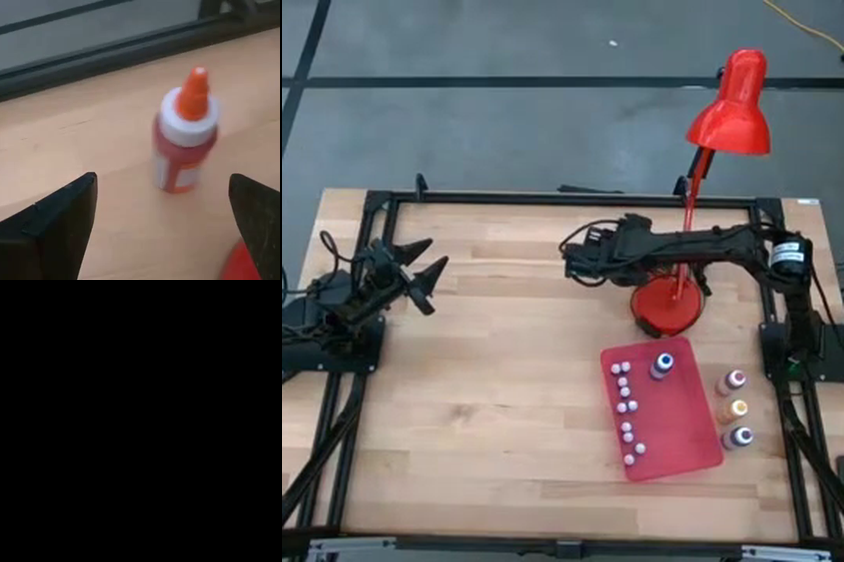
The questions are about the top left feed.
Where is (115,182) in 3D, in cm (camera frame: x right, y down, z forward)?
(-1.9, 3.4, 20.0)

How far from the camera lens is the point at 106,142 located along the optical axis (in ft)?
0.707

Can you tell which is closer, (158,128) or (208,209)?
(158,128)

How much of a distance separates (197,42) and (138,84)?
7.6 centimetres

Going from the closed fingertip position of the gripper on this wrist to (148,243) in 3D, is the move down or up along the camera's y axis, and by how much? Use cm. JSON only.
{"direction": "down", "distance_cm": 5.5}

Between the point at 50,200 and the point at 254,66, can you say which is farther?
the point at 254,66

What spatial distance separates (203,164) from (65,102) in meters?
0.136

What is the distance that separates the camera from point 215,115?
0.116 metres

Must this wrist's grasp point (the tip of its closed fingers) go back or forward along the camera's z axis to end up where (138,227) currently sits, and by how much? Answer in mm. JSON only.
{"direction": "forward", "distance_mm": 76}

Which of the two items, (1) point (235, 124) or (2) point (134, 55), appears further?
(2) point (134, 55)

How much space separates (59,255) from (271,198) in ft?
0.205

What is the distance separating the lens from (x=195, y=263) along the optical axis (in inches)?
6.80

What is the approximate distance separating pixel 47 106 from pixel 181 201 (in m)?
0.147

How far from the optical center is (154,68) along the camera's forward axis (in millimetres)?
247

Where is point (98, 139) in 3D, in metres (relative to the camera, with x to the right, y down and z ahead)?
(-0.036, 0.000, 0.217)

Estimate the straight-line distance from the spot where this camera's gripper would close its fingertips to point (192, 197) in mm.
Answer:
91

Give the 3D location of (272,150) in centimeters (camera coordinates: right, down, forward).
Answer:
(10.9, 0.9, 20.5)

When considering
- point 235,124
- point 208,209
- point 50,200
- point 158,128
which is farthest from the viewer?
point 235,124

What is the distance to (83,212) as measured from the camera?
0.269 ft

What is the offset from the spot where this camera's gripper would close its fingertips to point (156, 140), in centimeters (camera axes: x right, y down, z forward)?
(-0.3, -1.8, 2.6)

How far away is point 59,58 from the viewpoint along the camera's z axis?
0.233 metres

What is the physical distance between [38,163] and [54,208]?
0.507 feet

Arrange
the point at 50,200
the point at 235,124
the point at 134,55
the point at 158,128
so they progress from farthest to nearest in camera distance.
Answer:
the point at 134,55
the point at 235,124
the point at 158,128
the point at 50,200

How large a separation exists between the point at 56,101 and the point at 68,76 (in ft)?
0.086

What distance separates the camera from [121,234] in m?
0.184

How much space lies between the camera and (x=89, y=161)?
8.23 inches

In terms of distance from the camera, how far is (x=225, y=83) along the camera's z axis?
0.774 feet
